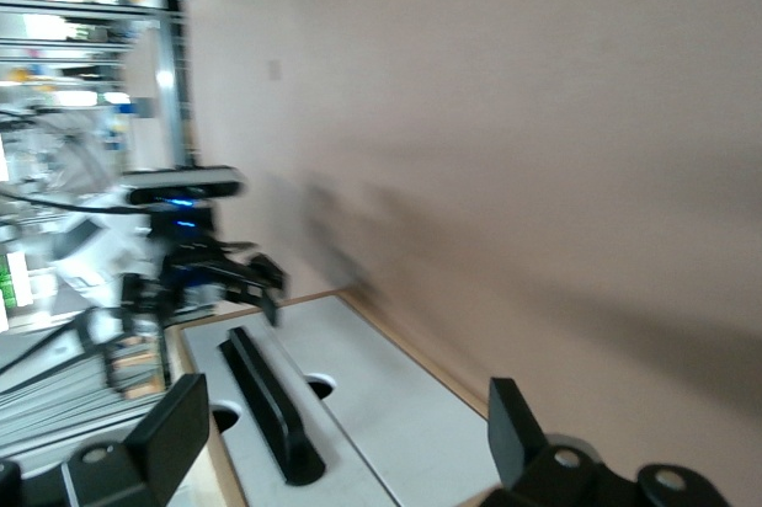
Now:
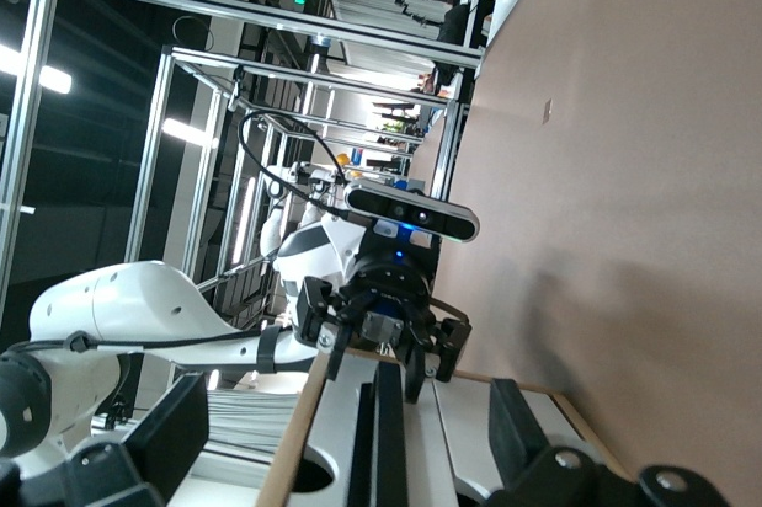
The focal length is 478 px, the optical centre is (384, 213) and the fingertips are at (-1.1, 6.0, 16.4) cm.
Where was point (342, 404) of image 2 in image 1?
[211, 365]
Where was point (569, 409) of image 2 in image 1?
[354, 297]
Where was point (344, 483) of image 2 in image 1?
[248, 414]
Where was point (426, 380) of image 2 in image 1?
[251, 321]
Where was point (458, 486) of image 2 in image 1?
[308, 380]
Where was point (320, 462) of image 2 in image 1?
[222, 409]
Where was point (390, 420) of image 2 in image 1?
[260, 363]
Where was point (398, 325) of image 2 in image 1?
[219, 287]
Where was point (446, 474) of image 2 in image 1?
[296, 376]
